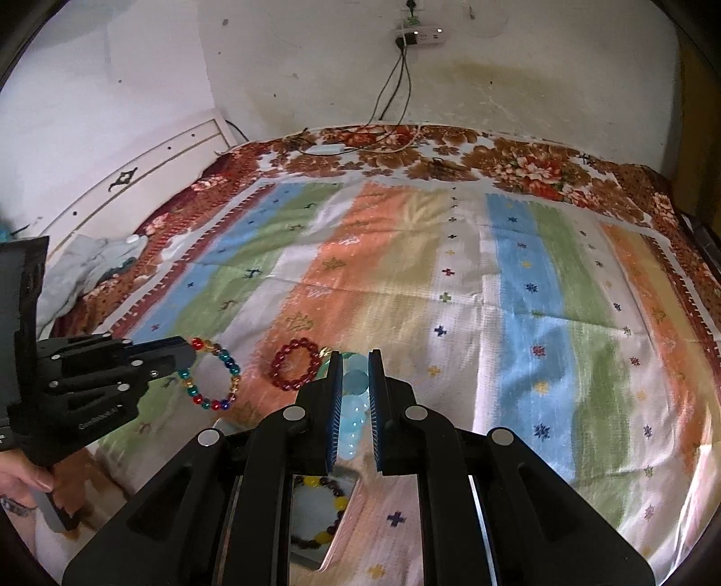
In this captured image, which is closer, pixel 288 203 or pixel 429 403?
pixel 429 403

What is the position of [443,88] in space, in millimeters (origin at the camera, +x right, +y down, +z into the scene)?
(298, -739, 754)

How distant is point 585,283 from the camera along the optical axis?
0.372m

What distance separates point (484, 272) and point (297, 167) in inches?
28.77

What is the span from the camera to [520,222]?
20.57 inches

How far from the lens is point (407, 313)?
37.4 centimetres

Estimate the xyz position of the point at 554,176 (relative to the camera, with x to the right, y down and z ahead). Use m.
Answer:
(0.602, -0.368, 0.645)

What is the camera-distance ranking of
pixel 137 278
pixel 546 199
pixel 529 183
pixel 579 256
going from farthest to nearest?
pixel 529 183 > pixel 546 199 > pixel 137 278 > pixel 579 256

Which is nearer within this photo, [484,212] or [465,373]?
[465,373]

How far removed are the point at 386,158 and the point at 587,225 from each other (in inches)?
24.65

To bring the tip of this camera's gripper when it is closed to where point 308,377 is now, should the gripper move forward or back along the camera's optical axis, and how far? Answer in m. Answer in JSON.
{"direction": "forward", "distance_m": 0.188}

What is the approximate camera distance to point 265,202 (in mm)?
708

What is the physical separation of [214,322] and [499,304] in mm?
431

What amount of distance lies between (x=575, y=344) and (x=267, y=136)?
1349mm

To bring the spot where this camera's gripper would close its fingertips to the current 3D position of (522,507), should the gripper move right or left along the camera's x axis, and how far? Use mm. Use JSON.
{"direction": "right", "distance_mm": 34}

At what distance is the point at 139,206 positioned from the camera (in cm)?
74.5

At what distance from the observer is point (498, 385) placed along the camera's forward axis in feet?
0.920

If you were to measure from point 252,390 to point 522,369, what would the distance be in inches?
13.19

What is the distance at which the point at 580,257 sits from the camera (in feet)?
1.380

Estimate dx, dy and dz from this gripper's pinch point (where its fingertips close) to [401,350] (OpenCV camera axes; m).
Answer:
(0.050, 0.031, 0.206)

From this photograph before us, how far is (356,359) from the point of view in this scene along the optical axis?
12.5 cm

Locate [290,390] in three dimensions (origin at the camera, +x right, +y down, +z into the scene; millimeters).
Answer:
(-82, 112, 309)

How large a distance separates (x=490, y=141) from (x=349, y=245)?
27.01 inches

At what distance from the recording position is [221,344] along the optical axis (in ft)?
1.190

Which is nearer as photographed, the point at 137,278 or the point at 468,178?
the point at 137,278

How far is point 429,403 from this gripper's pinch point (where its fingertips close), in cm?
18.6

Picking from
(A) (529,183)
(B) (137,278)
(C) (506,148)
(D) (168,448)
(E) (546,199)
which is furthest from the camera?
(C) (506,148)
